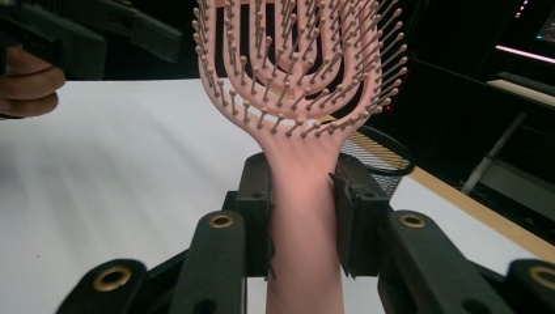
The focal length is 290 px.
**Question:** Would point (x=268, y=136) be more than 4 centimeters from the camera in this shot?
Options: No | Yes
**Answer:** Yes

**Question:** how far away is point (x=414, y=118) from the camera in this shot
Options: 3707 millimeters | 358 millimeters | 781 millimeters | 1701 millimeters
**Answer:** 1701 millimeters

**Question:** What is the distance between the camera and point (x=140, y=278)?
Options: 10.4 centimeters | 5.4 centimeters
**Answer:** 5.4 centimeters

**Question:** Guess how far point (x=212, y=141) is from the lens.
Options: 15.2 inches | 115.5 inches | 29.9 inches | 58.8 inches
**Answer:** 15.2 inches

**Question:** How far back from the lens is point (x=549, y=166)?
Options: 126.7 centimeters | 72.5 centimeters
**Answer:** 126.7 centimeters

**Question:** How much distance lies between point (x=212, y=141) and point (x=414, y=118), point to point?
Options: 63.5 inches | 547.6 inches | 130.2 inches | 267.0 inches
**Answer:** 63.5 inches

